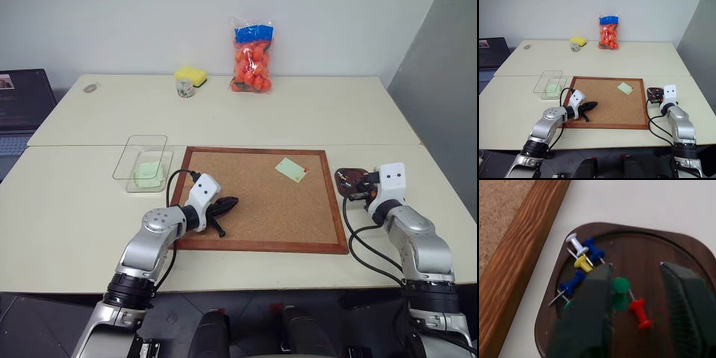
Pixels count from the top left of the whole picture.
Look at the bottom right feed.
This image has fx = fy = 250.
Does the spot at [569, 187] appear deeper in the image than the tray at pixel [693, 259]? yes
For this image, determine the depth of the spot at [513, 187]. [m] It's roughly 0.171 metres from the lens.
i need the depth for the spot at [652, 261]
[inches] Its depth is about 5.7 inches.
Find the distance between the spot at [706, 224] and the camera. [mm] The spot at [706, 224] sits about 176 millimetres away.
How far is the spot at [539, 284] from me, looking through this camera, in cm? Roughly 14.0 centimetres from the viewpoint.
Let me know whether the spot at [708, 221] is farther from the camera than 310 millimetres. no
